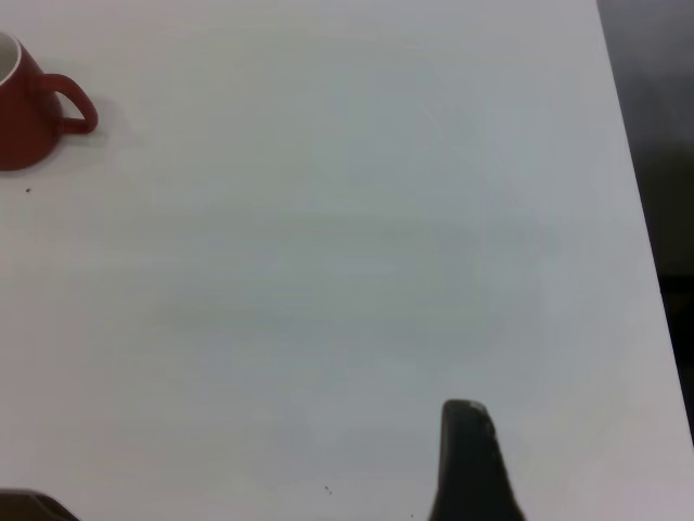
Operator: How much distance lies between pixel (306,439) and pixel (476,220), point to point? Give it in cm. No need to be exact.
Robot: It comes to 23 cm.
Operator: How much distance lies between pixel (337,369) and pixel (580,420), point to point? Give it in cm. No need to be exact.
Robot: It comes to 17 cm.
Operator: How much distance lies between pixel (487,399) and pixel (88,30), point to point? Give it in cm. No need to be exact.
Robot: It comes to 51 cm.
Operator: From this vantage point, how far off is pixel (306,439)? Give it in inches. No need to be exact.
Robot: 18 in.
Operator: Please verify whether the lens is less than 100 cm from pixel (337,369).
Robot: yes
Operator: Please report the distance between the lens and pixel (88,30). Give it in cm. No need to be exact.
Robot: Somewhere near 65 cm.
